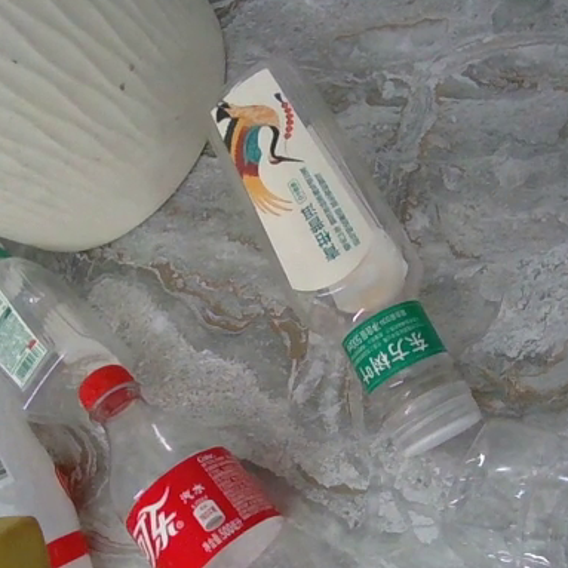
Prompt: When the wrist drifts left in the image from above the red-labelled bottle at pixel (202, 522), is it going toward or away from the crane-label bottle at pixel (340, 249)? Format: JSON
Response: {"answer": "away from"}

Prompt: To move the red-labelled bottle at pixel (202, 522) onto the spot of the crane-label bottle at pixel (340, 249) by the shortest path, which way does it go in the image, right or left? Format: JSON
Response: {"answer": "right"}

